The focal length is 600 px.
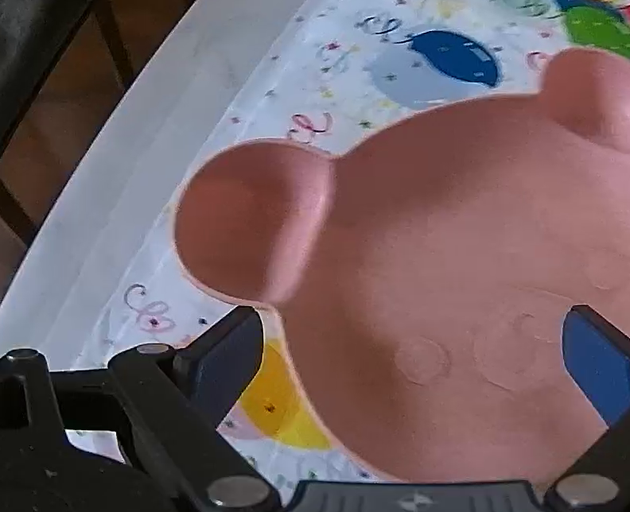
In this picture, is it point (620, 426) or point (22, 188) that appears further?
point (22, 188)

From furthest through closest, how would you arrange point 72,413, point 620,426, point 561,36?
1. point 561,36
2. point 72,413
3. point 620,426

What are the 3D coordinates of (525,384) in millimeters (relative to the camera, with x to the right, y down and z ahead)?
(84, 55, 231)

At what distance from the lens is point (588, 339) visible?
0.391ft

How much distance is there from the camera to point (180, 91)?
297mm

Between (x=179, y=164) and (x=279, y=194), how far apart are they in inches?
2.38

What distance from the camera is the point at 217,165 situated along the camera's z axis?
24.1 centimetres

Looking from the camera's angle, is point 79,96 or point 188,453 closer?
point 188,453

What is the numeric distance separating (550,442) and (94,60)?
1332mm

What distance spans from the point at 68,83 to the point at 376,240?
4.025ft

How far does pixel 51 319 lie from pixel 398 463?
0.516 feet

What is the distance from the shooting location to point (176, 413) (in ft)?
0.271

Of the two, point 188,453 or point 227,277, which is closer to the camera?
point 188,453

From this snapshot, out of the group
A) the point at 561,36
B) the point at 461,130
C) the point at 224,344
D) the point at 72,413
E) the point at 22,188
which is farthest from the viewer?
the point at 22,188

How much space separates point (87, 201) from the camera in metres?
0.270

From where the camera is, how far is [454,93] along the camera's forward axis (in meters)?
0.296

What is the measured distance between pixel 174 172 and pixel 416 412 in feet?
0.503

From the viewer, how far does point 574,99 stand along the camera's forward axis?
0.267 m

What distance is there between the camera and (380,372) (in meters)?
0.232

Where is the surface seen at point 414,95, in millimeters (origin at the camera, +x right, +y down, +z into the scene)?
(51, -83, 296)

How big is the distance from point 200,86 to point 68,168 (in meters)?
0.988

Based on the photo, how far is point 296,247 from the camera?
0.803 feet

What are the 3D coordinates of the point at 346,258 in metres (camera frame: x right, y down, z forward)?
(0.013, 0.001, 0.249)
